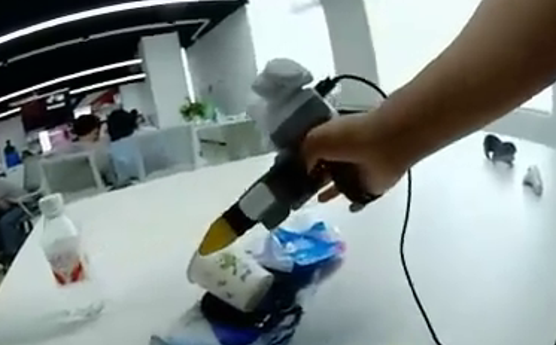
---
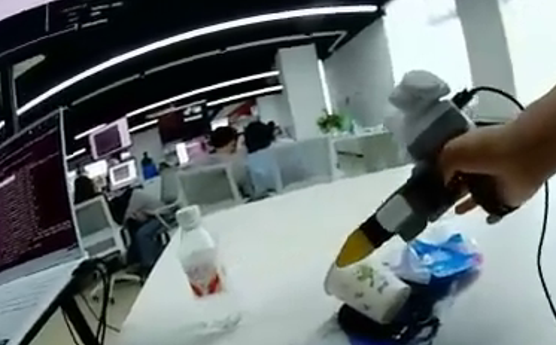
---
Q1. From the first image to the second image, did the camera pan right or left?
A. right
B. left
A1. B. left

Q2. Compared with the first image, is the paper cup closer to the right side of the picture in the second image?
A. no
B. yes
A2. B. yes

